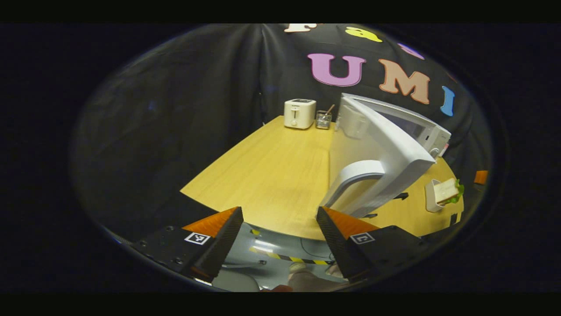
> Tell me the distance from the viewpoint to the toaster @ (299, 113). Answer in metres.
0.588
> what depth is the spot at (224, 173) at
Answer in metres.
0.369
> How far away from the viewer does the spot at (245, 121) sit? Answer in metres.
0.805
